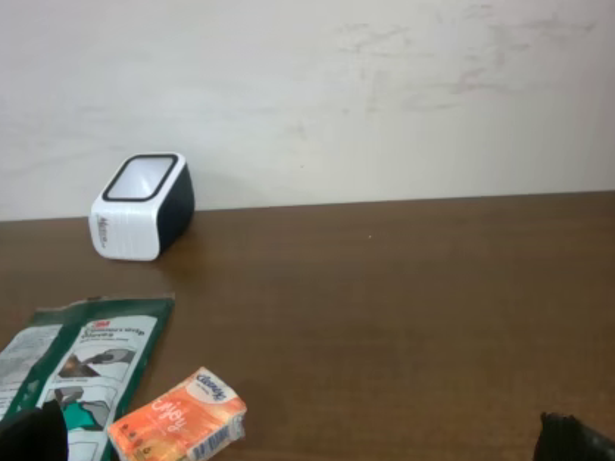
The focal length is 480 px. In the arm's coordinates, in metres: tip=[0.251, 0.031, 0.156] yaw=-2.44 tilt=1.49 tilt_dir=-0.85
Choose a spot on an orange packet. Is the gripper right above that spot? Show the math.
Orange packet: at (169, 435)
Going straight down, the gripper lands: below the picture
Gap right in the picture ≈ -0.090 m
Gap up in the picture ≈ 0.129 m
Picture right, in the arm's axes = (cos(yaw), sin(yaw)) = (cos(-2.44), sin(-2.44)) = (-0.764, -0.645)
Picture up, in the arm's axes = (-sin(yaw), cos(yaw)) = (0.645, -0.764)
Move = gap right × picture right + gap up × picture up = -0.090 × (-0.764, -0.645) + 0.129 × (0.645, -0.764) = (0.152, -0.041) m
Target = tip + move = (0.251, 0.031) + (0.152, -0.041) = (0.403, -0.010) m
Length of the move = √(0.152² + (-0.041)²) = 0.157 m
Lined up (within 0.02 m)? 0.157 ≥ 0.02, so no
